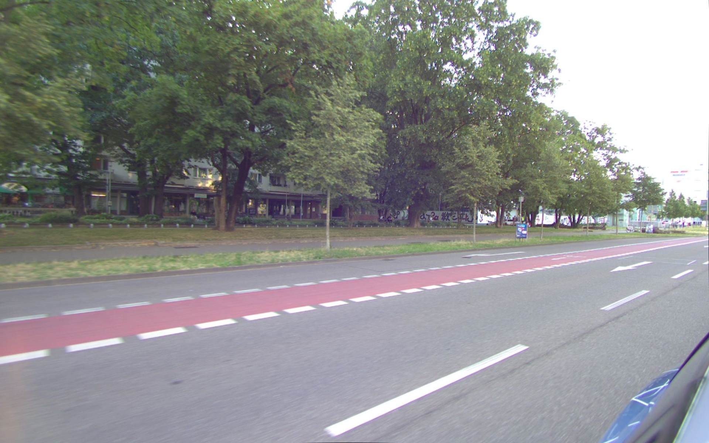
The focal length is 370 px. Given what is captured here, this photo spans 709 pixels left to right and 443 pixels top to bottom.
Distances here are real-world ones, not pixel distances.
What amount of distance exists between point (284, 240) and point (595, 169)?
29.3 meters

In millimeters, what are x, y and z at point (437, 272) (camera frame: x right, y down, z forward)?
(2456, 1496, 10319)

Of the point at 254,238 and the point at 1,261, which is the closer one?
the point at 1,261

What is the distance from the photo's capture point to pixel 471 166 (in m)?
21.0

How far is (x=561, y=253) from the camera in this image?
1660 centimetres

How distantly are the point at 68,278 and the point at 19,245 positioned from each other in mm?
6322

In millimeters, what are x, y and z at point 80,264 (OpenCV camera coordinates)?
(-7324, 1234, 9959)

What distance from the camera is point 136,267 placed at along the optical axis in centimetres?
964

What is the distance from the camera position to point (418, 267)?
450 inches

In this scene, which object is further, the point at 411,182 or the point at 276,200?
the point at 276,200

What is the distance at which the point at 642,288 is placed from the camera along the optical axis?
8337 millimetres

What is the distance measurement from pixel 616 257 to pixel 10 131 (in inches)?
815

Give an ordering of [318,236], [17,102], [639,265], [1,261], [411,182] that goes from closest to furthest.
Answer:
[17,102] < [1,261] < [639,265] < [318,236] < [411,182]

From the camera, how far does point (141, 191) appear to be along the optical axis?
129 feet

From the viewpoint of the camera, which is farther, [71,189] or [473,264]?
[71,189]

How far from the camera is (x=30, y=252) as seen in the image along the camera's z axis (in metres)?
11.7

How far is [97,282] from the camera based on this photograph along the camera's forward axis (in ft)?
27.0

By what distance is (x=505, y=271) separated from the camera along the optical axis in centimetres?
1074

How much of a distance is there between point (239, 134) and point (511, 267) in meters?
11.3

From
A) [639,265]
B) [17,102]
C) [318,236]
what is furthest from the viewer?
[318,236]

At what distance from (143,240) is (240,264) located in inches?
272

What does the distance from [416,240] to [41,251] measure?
17.4 metres

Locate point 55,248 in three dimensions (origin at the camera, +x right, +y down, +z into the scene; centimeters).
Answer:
(-999, 102, 1247)
